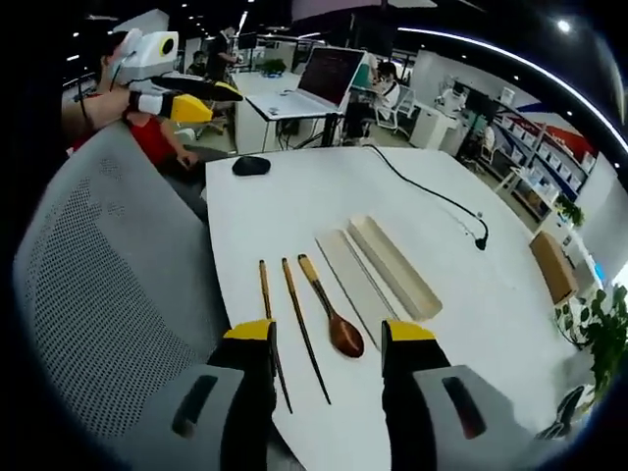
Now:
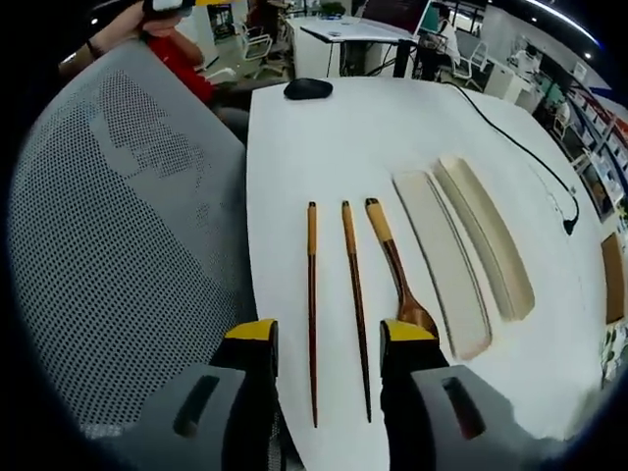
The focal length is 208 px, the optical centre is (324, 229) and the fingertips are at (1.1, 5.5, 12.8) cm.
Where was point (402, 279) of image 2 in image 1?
[329, 304]
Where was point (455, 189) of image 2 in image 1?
[362, 240]
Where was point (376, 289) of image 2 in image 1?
[312, 313]
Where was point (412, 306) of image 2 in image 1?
[339, 321]
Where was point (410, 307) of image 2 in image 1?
[337, 322]
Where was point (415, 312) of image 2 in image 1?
[341, 324]
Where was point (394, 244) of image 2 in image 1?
[320, 283]
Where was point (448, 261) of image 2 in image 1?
[361, 289]
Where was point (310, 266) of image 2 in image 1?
[265, 301]
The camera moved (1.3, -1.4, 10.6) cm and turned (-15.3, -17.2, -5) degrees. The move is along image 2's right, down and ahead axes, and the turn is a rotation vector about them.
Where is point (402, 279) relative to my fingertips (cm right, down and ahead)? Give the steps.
In image 1: (329, 304)
Lens distortion: small
Without the rotation = (329, 304) rotated by (15.3, 17.2, 5) degrees = (388, 250)
Parallax in y = 250 − 279 = -29 px
Pixels from centre = 250 − 229 = 21 px
Depth = (focal length × move down − pixels from centre × move ahead) / parallax = (208 × (-1.4) − 21 × 10.6) / (-29) = (-291.2 − 222.6) / (-29) = -513.8 / (-29) = 17.7 cm
Right of the camera ≈ 7.1 cm
Down from the camera ≈ 4.5 cm
From the fingertips = (right, down, depth) − fingertips = (7.1, 4.5, 17.7) − (1.1, 5.5, 12.8) = (6.0, -1.0, 4.9) cm
Would the fingertips close on that exact spot? no
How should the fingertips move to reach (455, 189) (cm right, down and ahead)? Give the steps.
In image 1: (362, 240)
Lens distortion: too large to triangulate
Depth ≈ 22.8 cm
Right of the camera ≈ 17.0 cm
Down from the camera ≈ -5.2 cm
From the fingertips = (right, down, depth) − fingertips = (17.0, -5.2, 22.8) − (1.1, 5.5, 12.8) = (15.9, -10.7, 10.0) cm
Would the fingertips close on that exact spot? no
